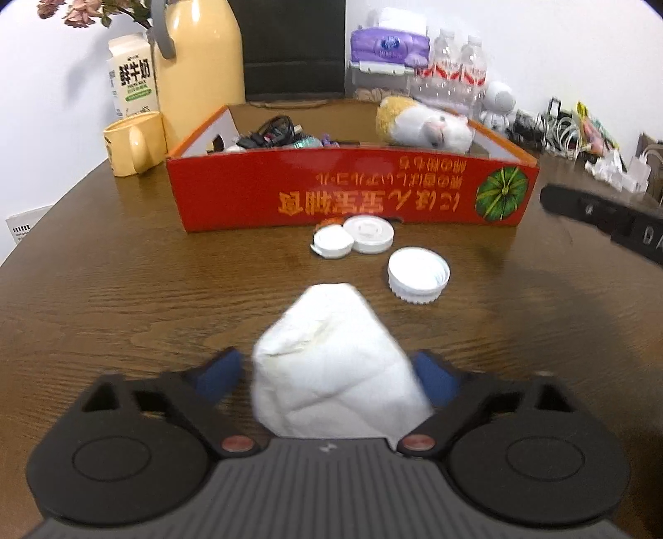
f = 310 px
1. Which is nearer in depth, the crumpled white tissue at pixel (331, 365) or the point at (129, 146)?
crumpled white tissue at pixel (331, 365)
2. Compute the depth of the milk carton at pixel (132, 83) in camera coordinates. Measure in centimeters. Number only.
37.5
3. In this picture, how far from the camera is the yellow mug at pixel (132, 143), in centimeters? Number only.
31.0
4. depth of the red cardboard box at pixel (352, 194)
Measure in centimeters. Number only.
23.5
